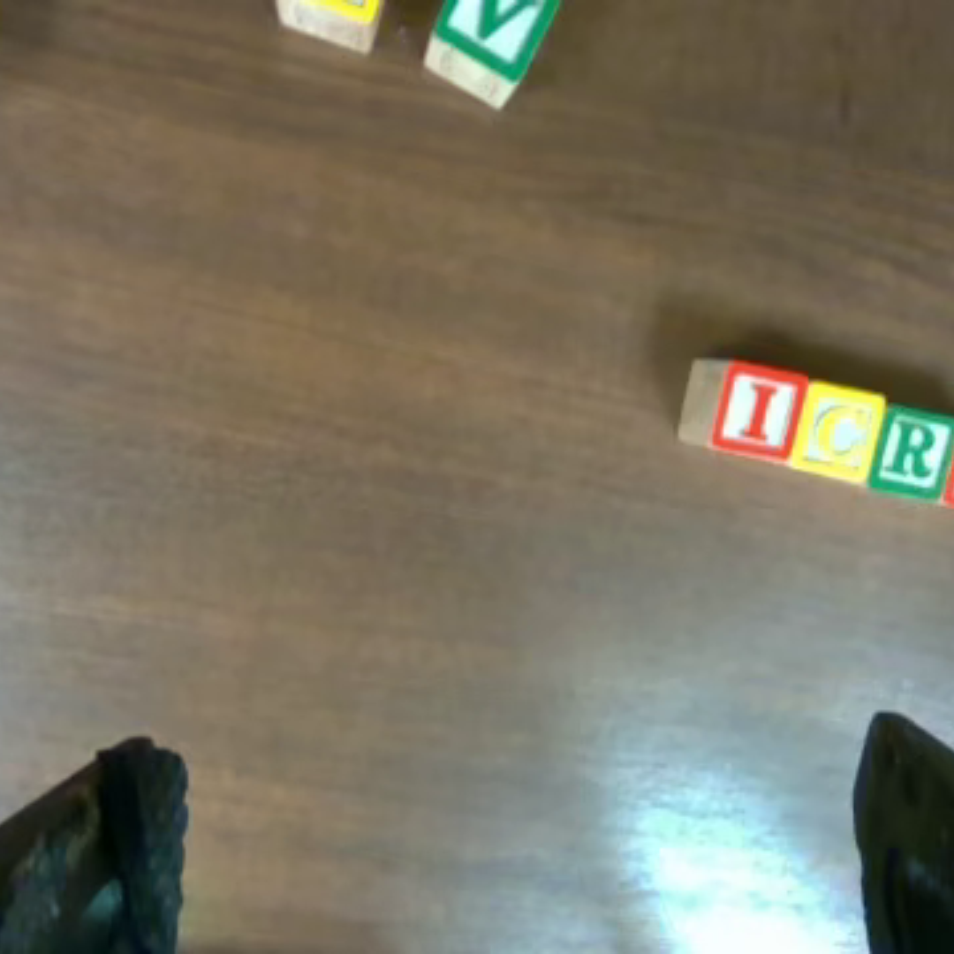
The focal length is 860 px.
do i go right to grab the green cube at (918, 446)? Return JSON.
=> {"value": true}
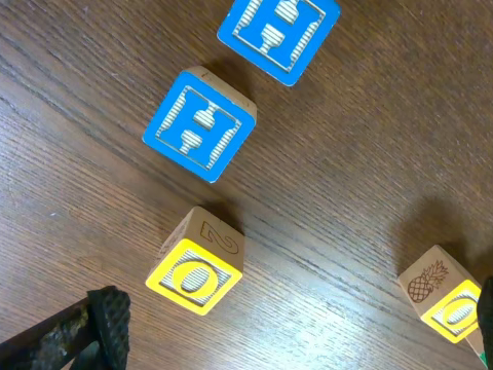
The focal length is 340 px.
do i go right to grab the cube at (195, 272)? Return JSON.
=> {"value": false}
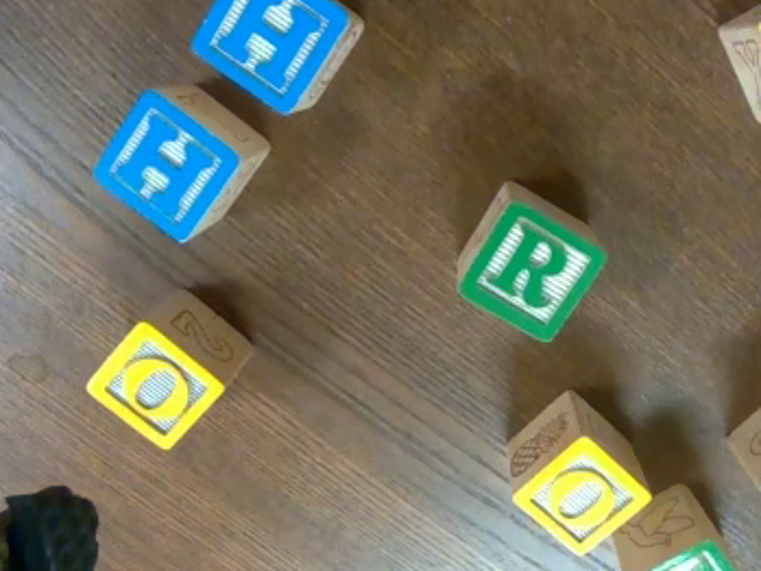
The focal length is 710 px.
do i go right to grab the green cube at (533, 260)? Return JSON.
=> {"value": true}
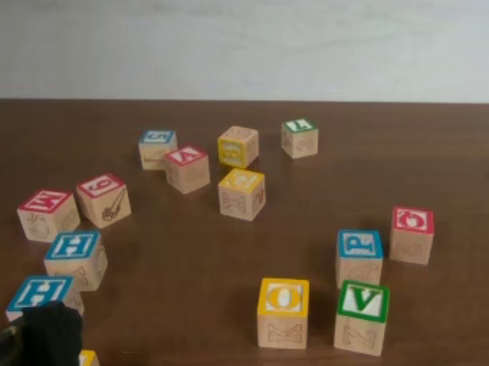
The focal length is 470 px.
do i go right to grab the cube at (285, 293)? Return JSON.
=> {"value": false}
